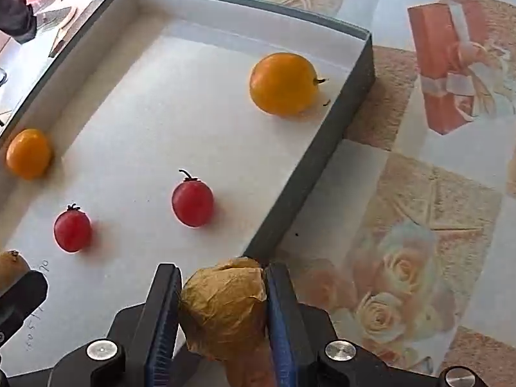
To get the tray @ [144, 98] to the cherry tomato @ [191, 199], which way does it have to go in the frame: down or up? down
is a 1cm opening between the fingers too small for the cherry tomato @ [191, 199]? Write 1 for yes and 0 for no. 1
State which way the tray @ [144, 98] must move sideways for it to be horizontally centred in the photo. right
